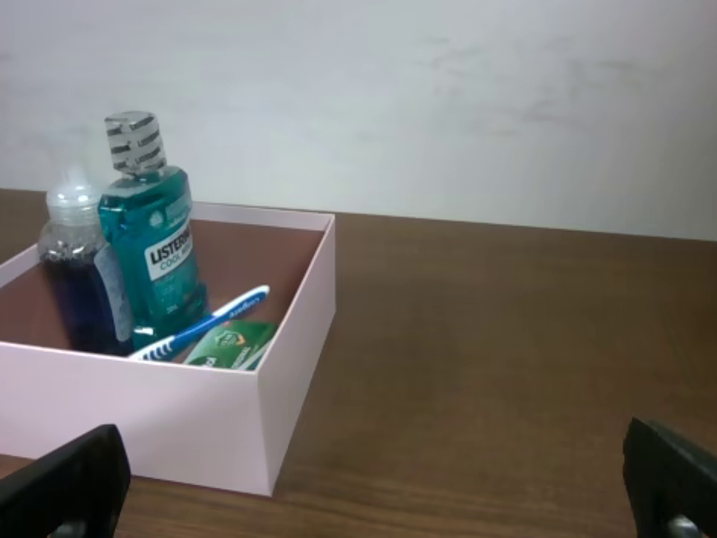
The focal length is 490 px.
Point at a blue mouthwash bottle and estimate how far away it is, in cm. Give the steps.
Location: (146, 202)
Edge pixels: (130, 113), (166, 336)
Size in the image = sqrt((166 - 130)^2 + (336 - 113)^2) = 226 px
True size ≈ 15.7 cm
Depth = focal length * true size / size in the image = 490 * 15.7 / 226 = 34.0 cm
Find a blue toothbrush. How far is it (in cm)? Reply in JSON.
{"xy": [162, 350], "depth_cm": 35.2}
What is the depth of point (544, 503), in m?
0.277
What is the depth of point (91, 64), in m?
0.603
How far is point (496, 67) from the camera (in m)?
0.562
